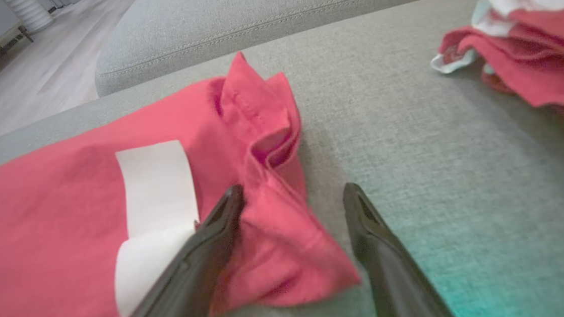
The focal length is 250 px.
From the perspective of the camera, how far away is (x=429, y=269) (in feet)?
0.245

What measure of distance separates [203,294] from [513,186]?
0.112 meters

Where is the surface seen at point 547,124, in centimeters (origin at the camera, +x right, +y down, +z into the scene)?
(11.1, -1.4, 9.7)

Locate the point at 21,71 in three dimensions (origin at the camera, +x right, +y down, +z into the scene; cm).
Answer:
(-179.1, -60.2, 169.9)

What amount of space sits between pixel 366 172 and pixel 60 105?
152.4 cm

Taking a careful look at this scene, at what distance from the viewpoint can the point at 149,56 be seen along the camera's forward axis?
1.221ft

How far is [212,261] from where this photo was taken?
0.079 m

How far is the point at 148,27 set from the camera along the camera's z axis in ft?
1.293

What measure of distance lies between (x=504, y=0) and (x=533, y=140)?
0.186 ft

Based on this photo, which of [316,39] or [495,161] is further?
[316,39]

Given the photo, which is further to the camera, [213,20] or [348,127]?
[213,20]

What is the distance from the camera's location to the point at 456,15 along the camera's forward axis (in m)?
0.181

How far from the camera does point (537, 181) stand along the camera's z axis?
0.275 ft

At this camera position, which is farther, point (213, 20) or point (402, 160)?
point (213, 20)

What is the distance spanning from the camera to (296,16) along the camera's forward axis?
0.347 meters

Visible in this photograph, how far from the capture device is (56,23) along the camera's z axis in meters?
2.359

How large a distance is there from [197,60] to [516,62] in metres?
0.363
